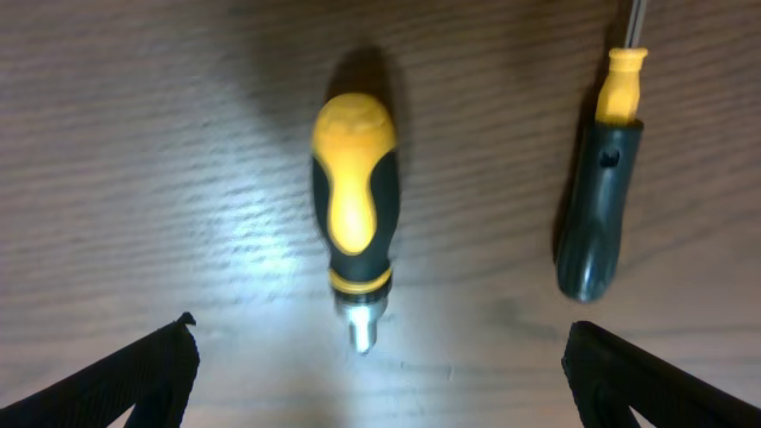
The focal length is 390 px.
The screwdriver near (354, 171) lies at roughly 113mm from the camera.
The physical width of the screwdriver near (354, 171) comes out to 26mm.
